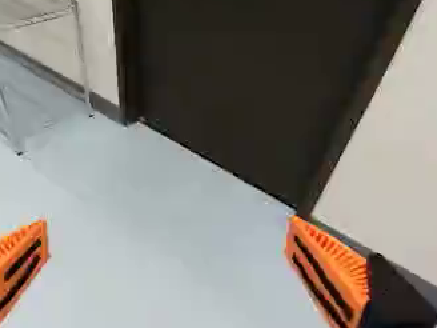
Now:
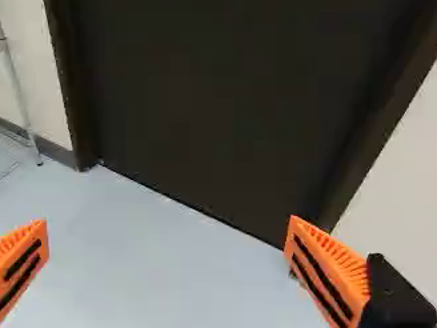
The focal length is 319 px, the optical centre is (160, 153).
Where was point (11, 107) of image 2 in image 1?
[73, 64]
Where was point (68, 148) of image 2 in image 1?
[115, 103]
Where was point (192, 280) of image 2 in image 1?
[204, 216]
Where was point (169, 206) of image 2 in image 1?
[195, 159]
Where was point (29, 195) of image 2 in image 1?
[80, 137]
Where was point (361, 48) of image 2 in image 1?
[360, 14]
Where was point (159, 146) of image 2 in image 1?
[190, 103]
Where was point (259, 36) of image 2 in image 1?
[277, 3]
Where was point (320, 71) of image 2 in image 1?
[326, 34]
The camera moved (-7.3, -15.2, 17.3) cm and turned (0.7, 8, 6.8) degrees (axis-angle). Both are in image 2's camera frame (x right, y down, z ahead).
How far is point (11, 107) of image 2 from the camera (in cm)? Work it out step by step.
Match in image 1: (73, 64)
Lens distortion: small
Corrected for the turn = (73, 64) rotated by (-0.7, -8, -6.8) degrees = (13, 78)
Parallax in y = 78 - 107 = -29 px
Pixels from centre = 78 - 153 = -75 px
Depth = (focal length · move down - pixels from centre · move ahead) / parallax = (319 · (-15.2) - (-75) · 17.3) / (-29) = (-4848.8 - (-1297.5)) / (-29) = -3551.3 / (-29) = 122.5 cm
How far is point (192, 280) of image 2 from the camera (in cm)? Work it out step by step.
Match in image 1: (204, 216)
Lens distortion: small
Corrected for the turn = (204, 216) rotated by (-0.7, -8, -6.8) degrees = (167, 216)
Parallax in y = 216 - 280 = -64 px
Pixels from centre = 216 - 153 = 63 px
Depth = (focal length · move down - pixels from centre · move ahead) / parallax = (319 · (-15.2) - 63 · 17.3) / (-64) = (-4848.8 - 1089.9) / (-64) = -5938.7 / (-64) = 92.8 cm
